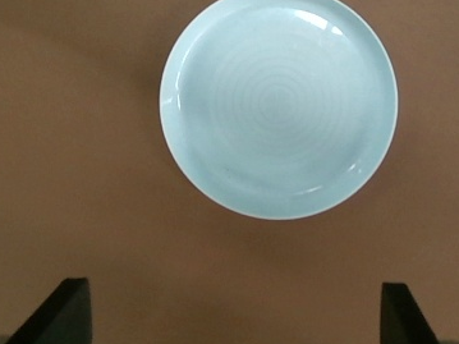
the plate at (x=279, y=87) left-right offset:
right by 0.02 metres
